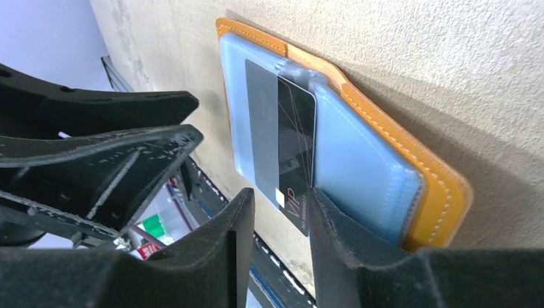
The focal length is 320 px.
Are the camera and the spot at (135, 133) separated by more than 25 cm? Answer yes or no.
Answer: No
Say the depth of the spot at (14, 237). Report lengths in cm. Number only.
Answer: 19.7
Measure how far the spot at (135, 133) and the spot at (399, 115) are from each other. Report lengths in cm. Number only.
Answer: 13.8
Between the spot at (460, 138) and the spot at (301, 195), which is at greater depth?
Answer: spot at (301, 195)
